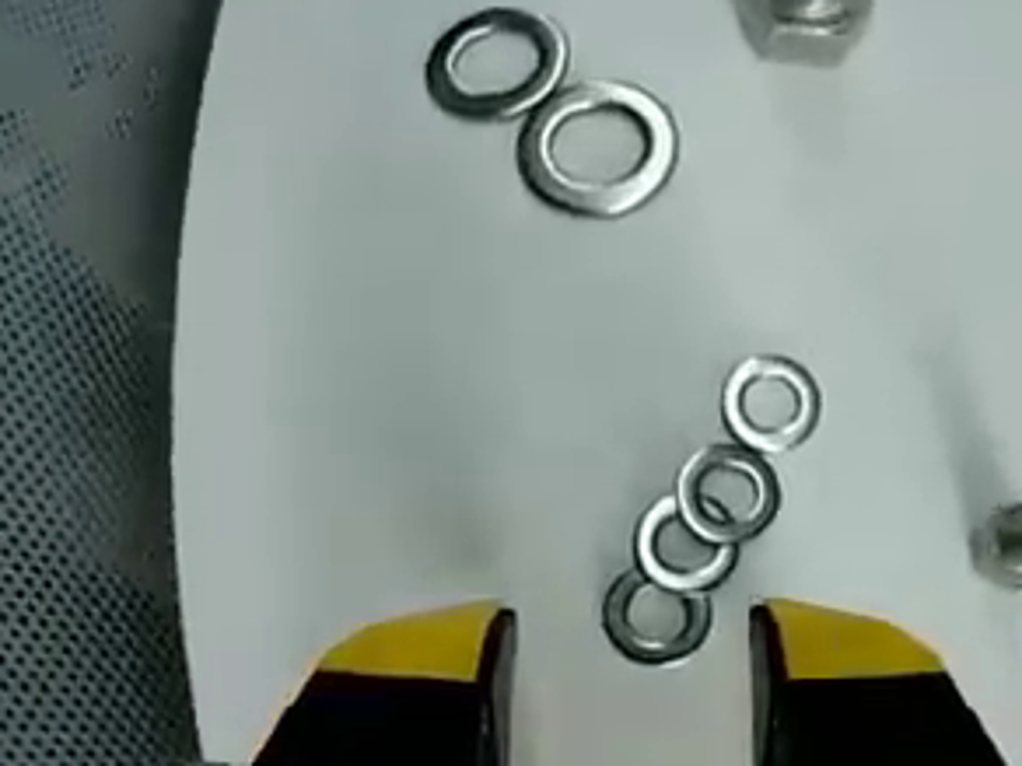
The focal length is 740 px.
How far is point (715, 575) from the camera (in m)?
0.129
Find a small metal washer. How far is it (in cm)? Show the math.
Pixel: (757, 372)
Endpoints: (726, 381), (814, 425)
Apparent size = √((814 - 726)² + (425 - 381)²) = 98 px
Actual size ≈ 2.0 cm
Depth = focal length × actual size / apparent size = 740 × 2.0 / 98 = 15.1 cm
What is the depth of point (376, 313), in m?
0.156
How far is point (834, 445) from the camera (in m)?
0.138
